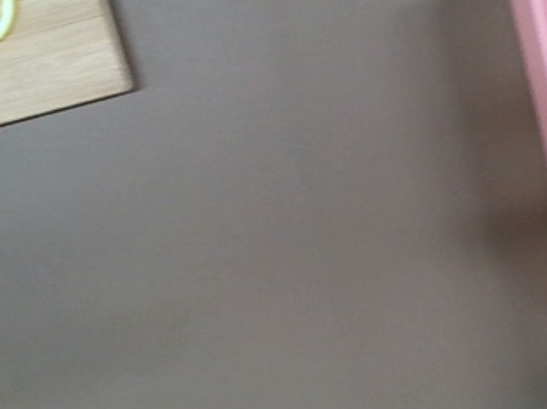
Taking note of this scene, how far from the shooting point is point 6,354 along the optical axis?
1.852 feet

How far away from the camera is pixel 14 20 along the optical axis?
48.0 cm

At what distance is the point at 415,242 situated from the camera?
49.7cm

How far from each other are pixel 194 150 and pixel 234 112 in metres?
0.041

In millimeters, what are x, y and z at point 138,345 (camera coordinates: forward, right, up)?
(548, -106, -112)

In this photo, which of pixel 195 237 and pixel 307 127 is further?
pixel 195 237

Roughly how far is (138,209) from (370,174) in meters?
0.175

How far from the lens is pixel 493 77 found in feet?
1.507

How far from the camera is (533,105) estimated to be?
460 mm

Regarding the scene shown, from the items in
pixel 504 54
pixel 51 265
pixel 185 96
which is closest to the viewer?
pixel 504 54

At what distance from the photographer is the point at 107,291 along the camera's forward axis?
0.539 meters

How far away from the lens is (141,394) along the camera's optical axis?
0.559m

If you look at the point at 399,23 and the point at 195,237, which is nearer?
the point at 399,23

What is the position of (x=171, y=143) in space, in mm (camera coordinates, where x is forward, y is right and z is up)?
(502, -73, 45)

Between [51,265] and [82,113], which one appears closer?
[82,113]

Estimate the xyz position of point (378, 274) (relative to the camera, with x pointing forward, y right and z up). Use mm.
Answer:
(507, 80, -53)

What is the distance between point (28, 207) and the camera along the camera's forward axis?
20.85 inches

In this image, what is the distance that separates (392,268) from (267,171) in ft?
0.392

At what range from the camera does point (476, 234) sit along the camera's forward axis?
1.606 feet

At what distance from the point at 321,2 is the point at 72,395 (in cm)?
36.9

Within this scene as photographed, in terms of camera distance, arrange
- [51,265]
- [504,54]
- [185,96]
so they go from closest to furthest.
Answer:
[504,54] < [185,96] < [51,265]

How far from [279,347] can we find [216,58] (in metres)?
0.226

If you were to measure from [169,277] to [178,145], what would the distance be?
104 mm
